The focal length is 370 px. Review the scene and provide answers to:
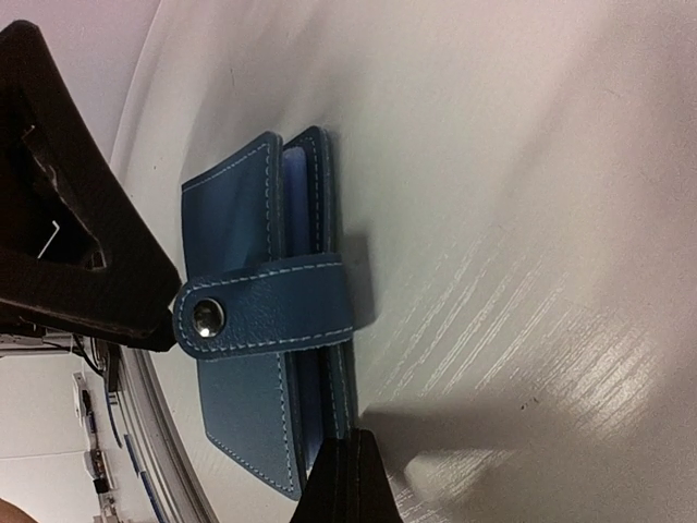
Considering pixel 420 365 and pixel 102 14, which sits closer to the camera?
pixel 420 365

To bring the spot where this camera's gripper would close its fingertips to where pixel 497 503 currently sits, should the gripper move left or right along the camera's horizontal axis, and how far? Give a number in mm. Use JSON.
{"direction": "right", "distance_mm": 36}

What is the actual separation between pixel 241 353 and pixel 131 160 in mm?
325

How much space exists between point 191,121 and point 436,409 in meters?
0.200

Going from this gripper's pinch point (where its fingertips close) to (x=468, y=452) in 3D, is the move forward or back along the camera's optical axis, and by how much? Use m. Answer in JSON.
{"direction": "back", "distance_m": 0.019}

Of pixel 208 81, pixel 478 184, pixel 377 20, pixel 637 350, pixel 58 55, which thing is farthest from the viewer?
pixel 58 55

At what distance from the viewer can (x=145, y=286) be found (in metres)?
0.072

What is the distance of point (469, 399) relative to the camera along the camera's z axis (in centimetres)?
7.5

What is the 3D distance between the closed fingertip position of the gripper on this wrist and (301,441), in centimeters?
1.1

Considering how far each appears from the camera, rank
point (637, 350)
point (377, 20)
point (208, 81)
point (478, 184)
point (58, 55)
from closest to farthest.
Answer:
point (637, 350) < point (478, 184) < point (377, 20) < point (208, 81) < point (58, 55)

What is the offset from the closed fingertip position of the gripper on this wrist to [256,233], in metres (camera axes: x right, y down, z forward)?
(-0.022, -0.060, 0.003)

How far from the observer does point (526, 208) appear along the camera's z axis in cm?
6.8

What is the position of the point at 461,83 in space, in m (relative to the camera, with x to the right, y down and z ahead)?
(0.028, -0.042, 0.077)

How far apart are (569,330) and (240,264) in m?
0.085

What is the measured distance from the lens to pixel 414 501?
0.084 meters

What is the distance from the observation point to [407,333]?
88 millimetres

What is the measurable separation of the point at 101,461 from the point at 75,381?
0.536 ft

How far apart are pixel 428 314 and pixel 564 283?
0.106ft

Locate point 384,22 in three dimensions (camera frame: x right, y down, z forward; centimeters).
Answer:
(1.3, -7.0, 9.4)

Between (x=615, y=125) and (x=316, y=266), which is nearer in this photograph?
(x=615, y=125)

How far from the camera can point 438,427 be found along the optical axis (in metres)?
0.081

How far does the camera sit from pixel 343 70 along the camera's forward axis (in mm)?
106

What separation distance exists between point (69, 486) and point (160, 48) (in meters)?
1.690

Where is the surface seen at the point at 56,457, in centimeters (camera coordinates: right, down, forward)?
(-118.9, 81.4, 110.1)

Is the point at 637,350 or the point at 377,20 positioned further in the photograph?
the point at 377,20

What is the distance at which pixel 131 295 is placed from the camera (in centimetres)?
7.0

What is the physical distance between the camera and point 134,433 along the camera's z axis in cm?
26.8
